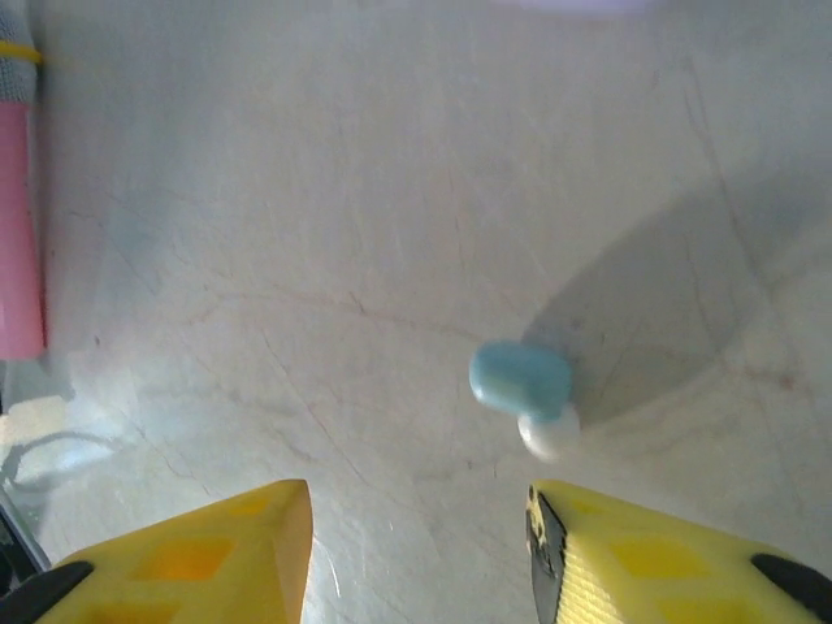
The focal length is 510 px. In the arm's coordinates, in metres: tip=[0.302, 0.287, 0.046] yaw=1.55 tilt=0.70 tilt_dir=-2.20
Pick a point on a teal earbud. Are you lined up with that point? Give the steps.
Teal earbud: pixel (523, 380)
Going straight down, the gripper lands at: (501, 451)
Gap right in the image ≈ 0.009 m
Gap up in the image ≈ 0.020 m
Image right, in the arm's axes = (cos(yaw), sin(yaw)) = (cos(1.55), sin(1.55)) = (0.021, 1.000)
Image up, in the arm's axes = (-sin(yaw), cos(yaw)) = (-1.000, 0.021)
Move = gap right · image right + gap up · image up = 0.009 · (0.021, 1.000) + 0.020 · (-1.000, 0.021) = (-0.020, 0.009) m
Goal = tip + move = (0.302, 0.287) + (-0.020, 0.009) = (0.282, 0.296) m
Distance to move = √((-0.020)² + 0.009²) = 0.022 m
Lined up (within 0.02 m)? 0.022 ≥ 0.02, so no
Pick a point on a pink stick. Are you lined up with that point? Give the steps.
Pink stick: pixel (20, 234)
Going straight down, the gripper lands at: (501, 451)
Gap right in the image ≈ -0.261 m
Gap up in the image ≈ 0.065 m
Image right, in the arm's axes = (cos(yaw), sin(yaw)) = (cos(1.55), sin(1.55)) = (0.021, 1.000)
Image up, in the arm's axes = (-sin(yaw), cos(yaw)) = (-1.000, 0.021)
Move = gap right · image right + gap up · image up = -0.261 · (0.021, 1.000) + 0.065 · (-1.000, 0.021) = (-0.070, -0.260) m
Goal = tip + move = (0.302, 0.287) + (-0.070, -0.260) = (0.232, 0.027) m
Distance to move = √((-0.070)² + (-0.260)²) = 0.269 m
Lined up (within 0.02 m)? 0.269 ≥ 0.02, so no
